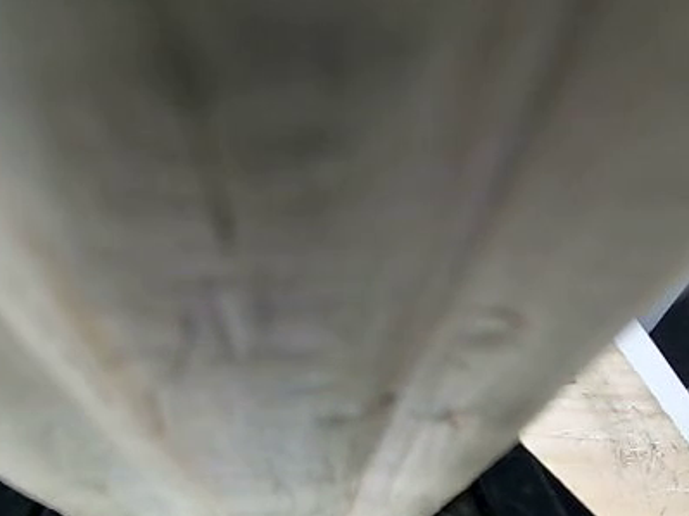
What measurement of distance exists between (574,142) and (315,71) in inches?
0.66

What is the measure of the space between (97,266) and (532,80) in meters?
0.030

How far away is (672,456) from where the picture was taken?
0.801ft

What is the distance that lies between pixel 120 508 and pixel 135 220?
41mm

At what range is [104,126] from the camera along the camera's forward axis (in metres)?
0.031

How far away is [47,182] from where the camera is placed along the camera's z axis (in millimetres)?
32

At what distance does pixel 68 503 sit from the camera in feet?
0.181

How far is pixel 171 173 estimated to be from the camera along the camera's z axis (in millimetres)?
33

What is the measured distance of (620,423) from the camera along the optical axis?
252 mm

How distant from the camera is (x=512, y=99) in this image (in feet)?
0.112

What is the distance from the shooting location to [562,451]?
0.234 meters

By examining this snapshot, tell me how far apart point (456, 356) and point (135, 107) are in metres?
0.032

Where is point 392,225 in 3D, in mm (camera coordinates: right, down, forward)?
(3, -2, 37)

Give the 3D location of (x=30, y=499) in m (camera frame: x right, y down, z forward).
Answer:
(-0.036, 0.028, 0.053)

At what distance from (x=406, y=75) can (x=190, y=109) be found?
13mm

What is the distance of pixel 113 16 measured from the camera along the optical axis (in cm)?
2.8

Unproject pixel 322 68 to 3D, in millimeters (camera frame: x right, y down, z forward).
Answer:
(-1, -11, 31)
